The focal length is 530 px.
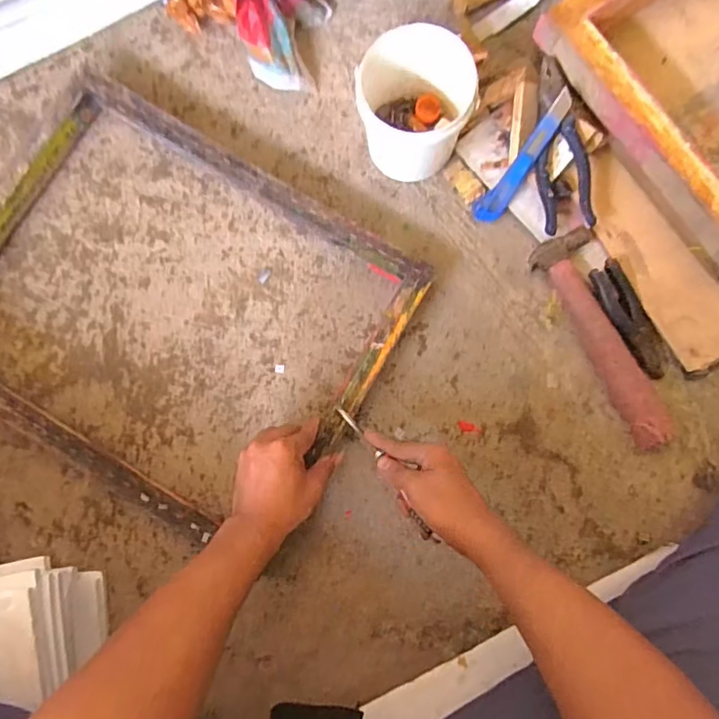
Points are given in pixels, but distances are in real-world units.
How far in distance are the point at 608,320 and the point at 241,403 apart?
0.432 m

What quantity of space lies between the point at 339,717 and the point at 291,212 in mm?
540

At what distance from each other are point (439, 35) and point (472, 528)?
1.594ft

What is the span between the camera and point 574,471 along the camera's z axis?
0.606m

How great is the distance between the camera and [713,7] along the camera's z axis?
0.660 m

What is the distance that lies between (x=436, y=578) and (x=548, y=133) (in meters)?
0.516

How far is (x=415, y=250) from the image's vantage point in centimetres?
65.9

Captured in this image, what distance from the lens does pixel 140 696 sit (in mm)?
331

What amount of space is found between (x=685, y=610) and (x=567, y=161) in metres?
0.476

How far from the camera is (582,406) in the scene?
62.3cm

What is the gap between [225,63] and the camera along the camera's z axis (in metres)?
0.685

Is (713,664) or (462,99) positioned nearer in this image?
(713,664)

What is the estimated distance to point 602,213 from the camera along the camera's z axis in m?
0.639

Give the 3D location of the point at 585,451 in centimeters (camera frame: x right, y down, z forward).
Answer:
(26.0, 10.6, 61.3)

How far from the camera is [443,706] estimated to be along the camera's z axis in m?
0.524

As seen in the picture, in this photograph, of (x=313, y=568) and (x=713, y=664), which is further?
(x=313, y=568)

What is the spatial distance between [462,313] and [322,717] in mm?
455

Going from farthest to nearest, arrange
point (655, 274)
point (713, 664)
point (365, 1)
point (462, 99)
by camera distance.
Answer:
point (365, 1) → point (655, 274) → point (462, 99) → point (713, 664)

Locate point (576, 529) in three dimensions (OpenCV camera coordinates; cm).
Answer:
(24.5, 19.2, 59.8)

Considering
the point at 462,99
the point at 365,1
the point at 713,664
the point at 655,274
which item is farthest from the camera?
the point at 365,1

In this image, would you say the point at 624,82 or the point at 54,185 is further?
the point at 54,185

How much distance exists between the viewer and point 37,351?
0.634 meters

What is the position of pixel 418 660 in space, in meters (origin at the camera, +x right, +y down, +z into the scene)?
(0.065, 0.332, 0.580)
